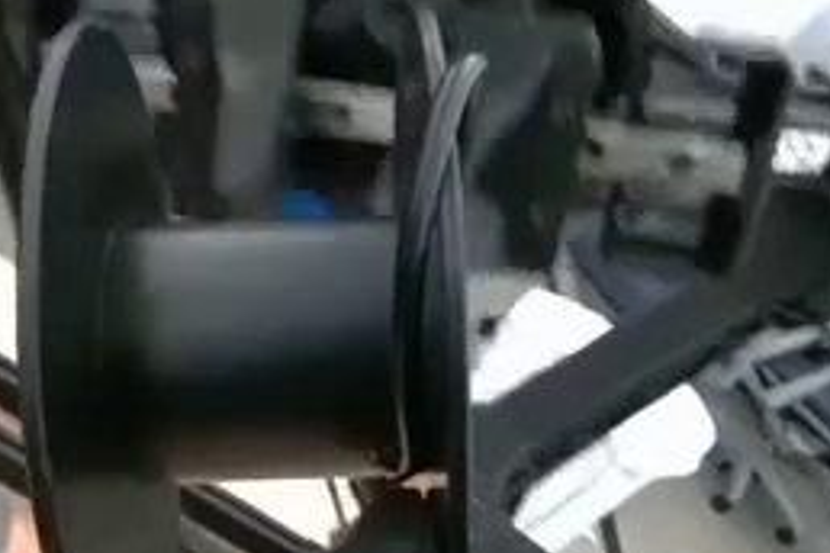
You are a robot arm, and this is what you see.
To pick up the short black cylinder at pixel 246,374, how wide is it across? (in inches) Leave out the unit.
1.3

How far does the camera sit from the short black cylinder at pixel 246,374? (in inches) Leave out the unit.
4.3

